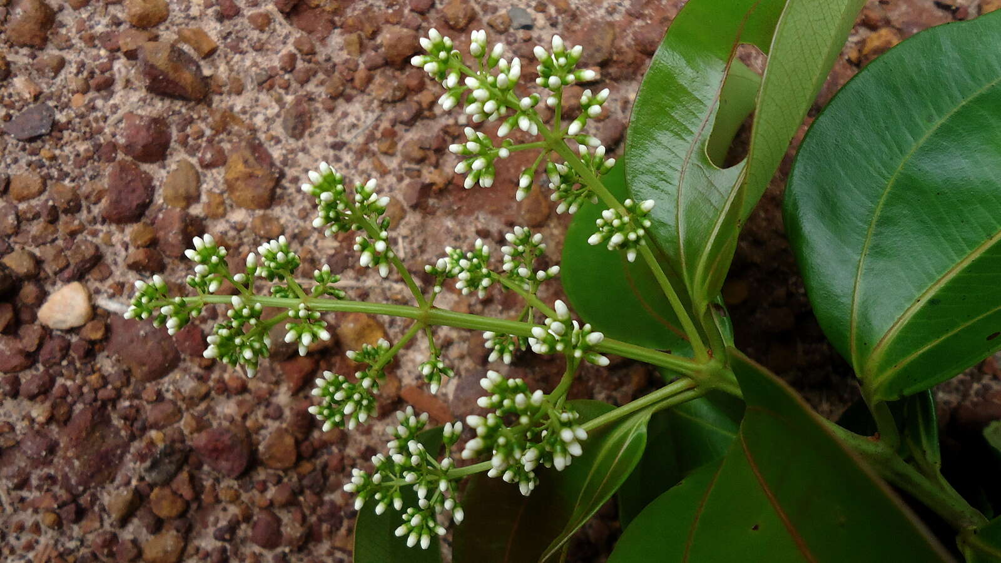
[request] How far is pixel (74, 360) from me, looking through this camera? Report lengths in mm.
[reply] about 256 millimeters
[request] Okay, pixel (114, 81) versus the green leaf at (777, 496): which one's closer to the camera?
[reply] the green leaf at (777, 496)
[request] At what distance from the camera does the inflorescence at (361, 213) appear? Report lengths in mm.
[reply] about 198 millimeters
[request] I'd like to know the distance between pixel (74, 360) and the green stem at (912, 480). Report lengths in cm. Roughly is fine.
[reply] about 20 centimeters
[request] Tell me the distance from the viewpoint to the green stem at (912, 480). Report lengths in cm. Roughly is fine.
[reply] about 20 centimeters
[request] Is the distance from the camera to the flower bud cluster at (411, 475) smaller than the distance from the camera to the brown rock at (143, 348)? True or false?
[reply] true
